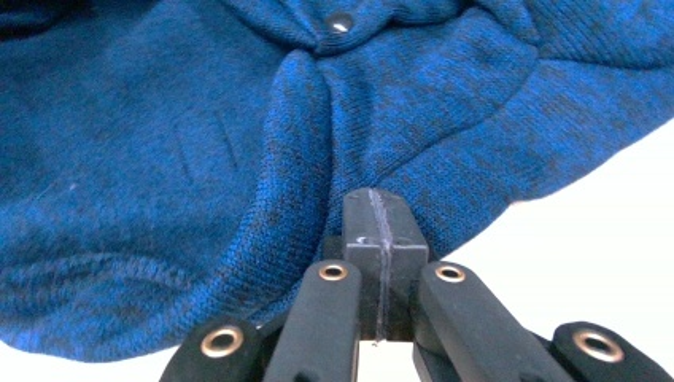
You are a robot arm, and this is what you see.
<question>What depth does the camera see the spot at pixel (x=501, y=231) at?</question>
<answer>I'd say 117mm.</answer>
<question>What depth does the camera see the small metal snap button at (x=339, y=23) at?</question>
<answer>I'd say 142mm.</answer>
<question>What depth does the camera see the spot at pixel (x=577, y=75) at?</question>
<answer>I'd say 134mm.</answer>
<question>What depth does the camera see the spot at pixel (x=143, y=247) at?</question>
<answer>I'd say 97mm.</answer>
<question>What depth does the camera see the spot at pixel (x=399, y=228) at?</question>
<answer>I'd say 80mm.</answer>
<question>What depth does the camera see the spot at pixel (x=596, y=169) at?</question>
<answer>I'd say 123mm.</answer>
